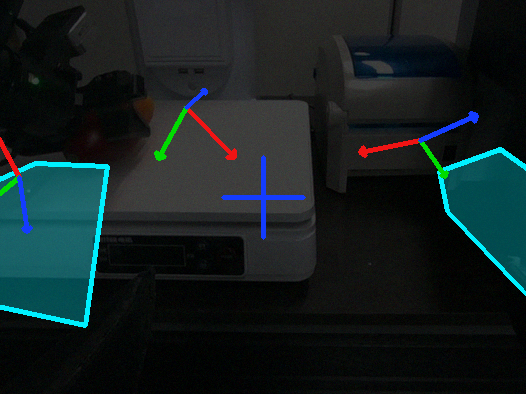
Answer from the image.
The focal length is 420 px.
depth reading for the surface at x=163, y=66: 24.4 inches
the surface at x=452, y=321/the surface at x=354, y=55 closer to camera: the surface at x=452, y=321
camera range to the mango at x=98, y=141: 15.1 inches
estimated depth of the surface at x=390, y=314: 14.5 inches
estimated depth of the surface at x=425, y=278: 15.8 inches
